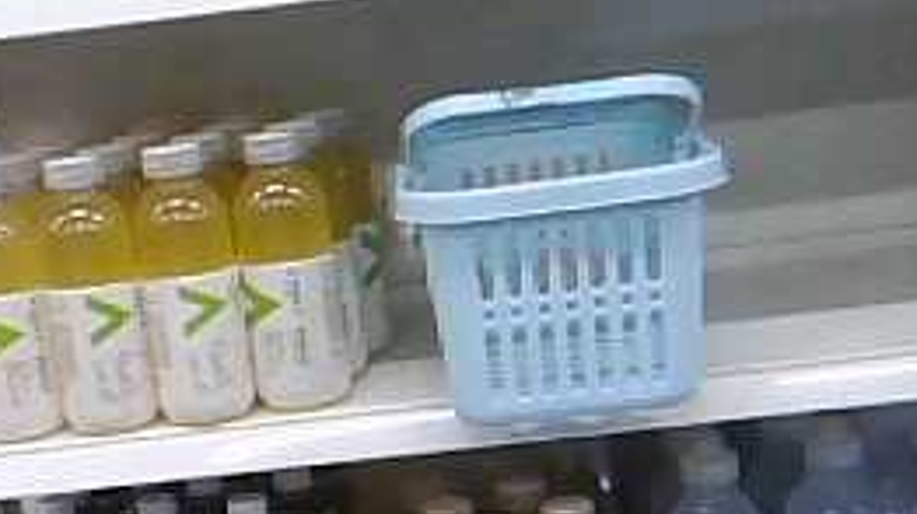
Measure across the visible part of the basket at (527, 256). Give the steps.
Physical span: about 16.4 cm
Edges: (424, 268), (703, 238)
Apparent span = sqrt((703 - 424)^2 + (268 - 238)^2) = 281 px
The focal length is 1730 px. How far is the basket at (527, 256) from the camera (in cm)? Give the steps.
Depth = focal length * physical span / apparent span = 1730 * 16.4 / 281 = 101.0 cm
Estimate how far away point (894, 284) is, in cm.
130.2
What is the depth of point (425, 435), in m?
1.130
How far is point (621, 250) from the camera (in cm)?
101.8
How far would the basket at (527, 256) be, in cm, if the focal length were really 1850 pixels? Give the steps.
Depth = focal length * physical span / apparent span = 1850 * 16.4 / 281 = 108.0 cm
